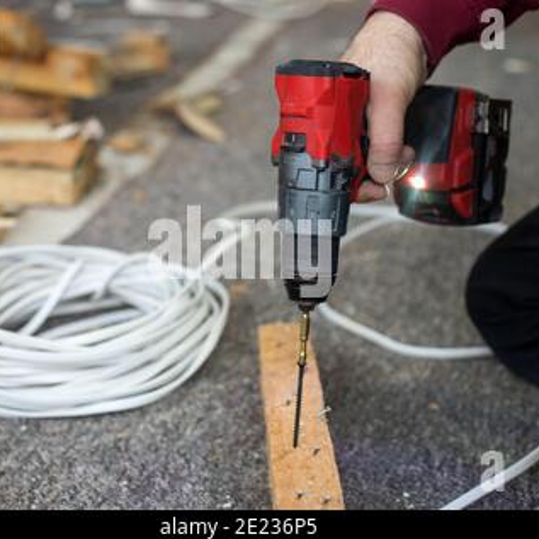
From the camera's point of view, how much farther is point (175, 243) than the red cordless drill at (340, 169) in m?
=> around 0.51 m
From the camera's point of view, how much farther is point (233, 264) than the drill bit at (300, 371) in m?
=> around 0.38 m
What depth does the camera see the wooden plank at (315, 444) at in m?
=> around 0.91 m
What distance separates the wooden plank at (315, 444) from the red cordless drill at (340, 169) in m?
=> around 0.21 m
What is the distance between the drill bit at (300, 371) and point (175, 243), measured point to point in m?
=> around 0.47 m
Estimate how far point (136, 374) lies from point (233, 264) in the physical scene. I need it in m.
=> around 0.28 m
Checking: how far is point (143, 274) from my camera right now in m?
=> around 1.18 m
Point (136, 374) is how far from the camera in m?
=> around 1.07 m
